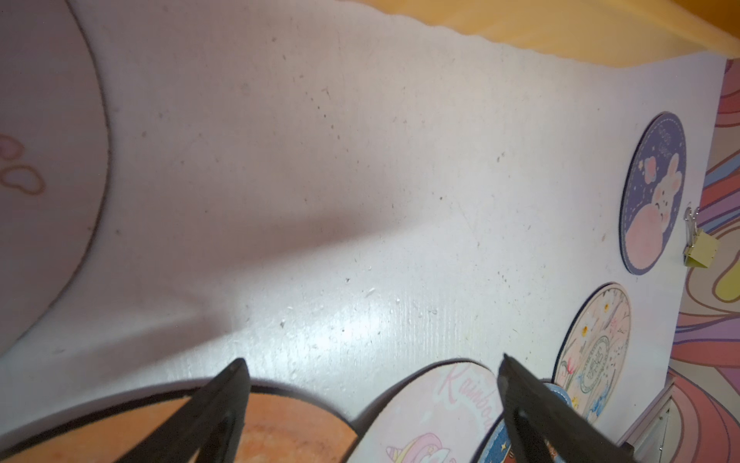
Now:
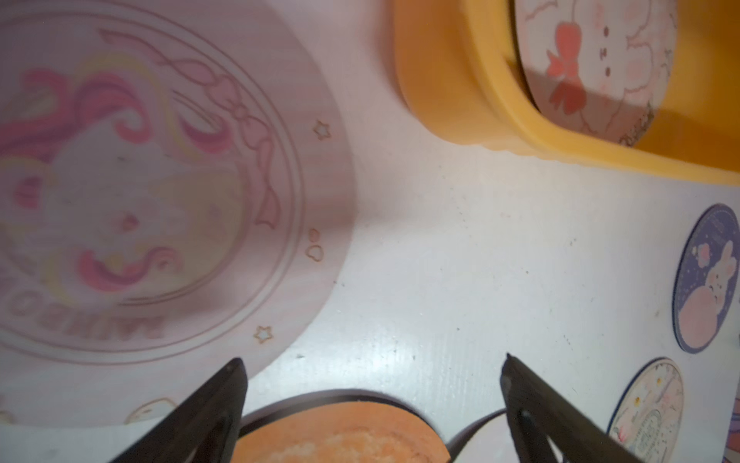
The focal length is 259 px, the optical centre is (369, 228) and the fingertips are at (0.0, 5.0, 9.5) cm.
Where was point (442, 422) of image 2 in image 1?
[343, 397]
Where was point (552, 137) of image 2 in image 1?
out of view
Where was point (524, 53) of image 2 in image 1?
out of view
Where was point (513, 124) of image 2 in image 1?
out of view
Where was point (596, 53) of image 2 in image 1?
out of view
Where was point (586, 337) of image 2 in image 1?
[526, 271]
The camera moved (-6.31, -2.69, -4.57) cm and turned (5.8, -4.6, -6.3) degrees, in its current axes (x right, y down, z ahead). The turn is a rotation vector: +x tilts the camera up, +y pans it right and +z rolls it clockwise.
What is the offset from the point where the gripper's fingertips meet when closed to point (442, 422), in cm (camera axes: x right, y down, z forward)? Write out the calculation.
Same point in image 1: (343, 397)
Lens distortion: small
Corrected for the turn = (343, 397) rotated by (-5.8, 4.6, 6.3) degrees = (342, 432)
Parallax in x = 342 - 442 = -100 px
Pixels from centre = 342 - 369 = -27 px
Depth = (focal length · move right - pixels from centre · move ahead) / parallax = (259 · (-6.31) - (-27) · (-4.57)) / (-100) = (-1634.29 - 123.39) / (-100) = -1757.68 / (-100) = 17.6 cm
Right of the camera ≈ 5.0 cm
Down from the camera ≈ 12.4 cm
Offset = (right, down, depth) - fingertips = (5.0, 12.4, 17.6) - (0.0, 5.0, 9.5) = (5.0, 7.4, 8.1) cm
Between the fingers? no
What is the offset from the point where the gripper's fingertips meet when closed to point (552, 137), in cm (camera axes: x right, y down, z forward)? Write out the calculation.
Same point in image 1: out of view, so can't triangulate
Depth by eye ≈ 8.4 cm
Right of the camera ≈ 6.0 cm
Down from the camera ≈ -2.8 cm
Offset = (right, down, depth) - fingertips = (6.0, -2.8, 8.4) - (0.0, 5.0, 9.5) = (6.0, -7.8, -1.1) cm
Between the fingers? no
